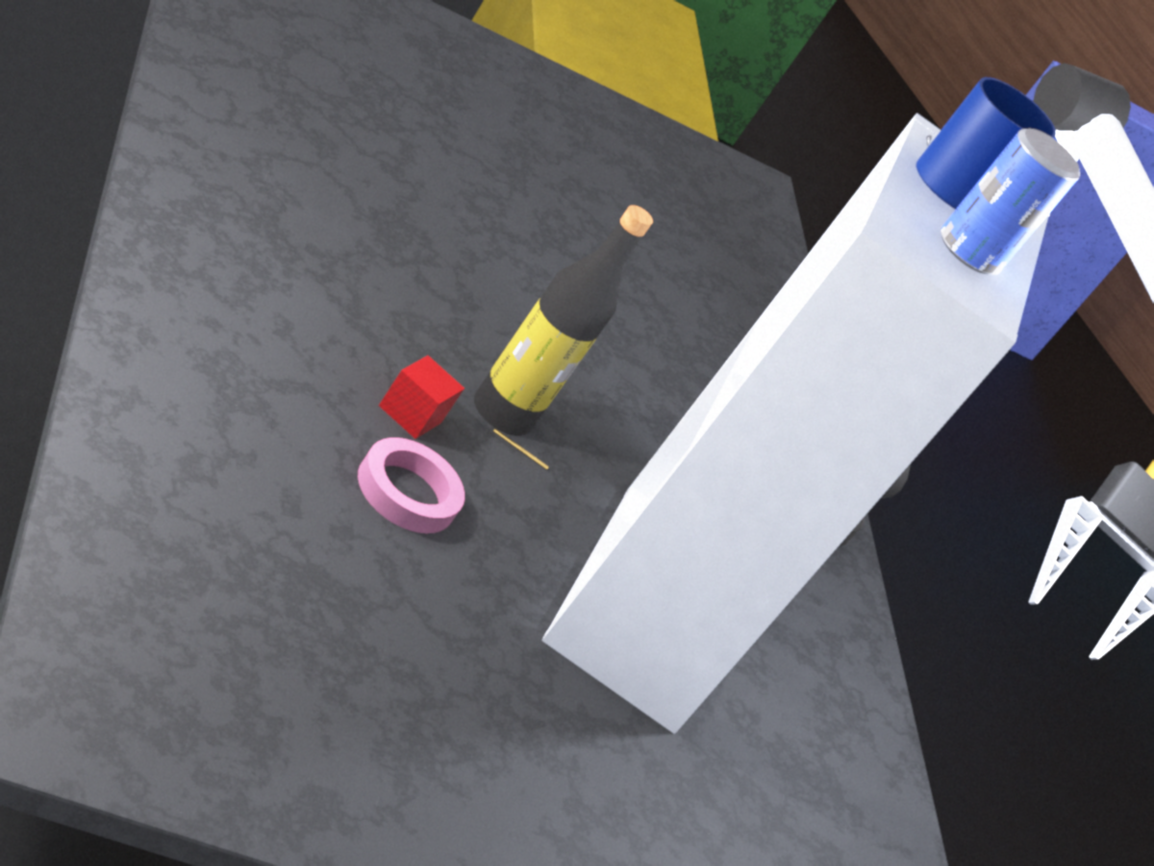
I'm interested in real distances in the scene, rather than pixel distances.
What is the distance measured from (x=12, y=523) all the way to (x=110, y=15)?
1375 millimetres

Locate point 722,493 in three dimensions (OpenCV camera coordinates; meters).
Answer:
(0.137, 0.056, 1.923)

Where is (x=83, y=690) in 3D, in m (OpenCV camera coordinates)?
(-0.412, 0.214, 1.705)

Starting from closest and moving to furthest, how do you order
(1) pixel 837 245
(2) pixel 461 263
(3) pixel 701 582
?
(3) pixel 701 582, (1) pixel 837 245, (2) pixel 461 263

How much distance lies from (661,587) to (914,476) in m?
2.223

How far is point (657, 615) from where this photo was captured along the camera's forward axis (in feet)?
6.589

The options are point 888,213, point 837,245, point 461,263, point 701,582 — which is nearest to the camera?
point 888,213

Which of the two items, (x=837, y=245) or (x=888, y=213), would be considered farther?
(x=837, y=245)

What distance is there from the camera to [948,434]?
4.343 meters

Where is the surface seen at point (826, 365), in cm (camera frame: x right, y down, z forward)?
(22.3, -6.1, 183.1)

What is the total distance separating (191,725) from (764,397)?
1.920 ft

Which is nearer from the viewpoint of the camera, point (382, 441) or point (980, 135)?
point (980, 135)

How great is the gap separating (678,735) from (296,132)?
0.923 metres

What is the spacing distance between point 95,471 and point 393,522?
0.318 metres

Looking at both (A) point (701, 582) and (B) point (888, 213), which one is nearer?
(B) point (888, 213)

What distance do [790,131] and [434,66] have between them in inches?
92.77

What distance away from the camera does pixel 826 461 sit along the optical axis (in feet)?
6.154

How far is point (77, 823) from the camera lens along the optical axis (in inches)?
64.30

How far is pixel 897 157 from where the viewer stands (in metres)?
1.930

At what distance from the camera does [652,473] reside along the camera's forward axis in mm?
2297

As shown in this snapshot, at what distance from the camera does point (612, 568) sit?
78.69 inches

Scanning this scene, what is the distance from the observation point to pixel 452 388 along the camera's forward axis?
2.198m

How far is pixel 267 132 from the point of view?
247.8 cm
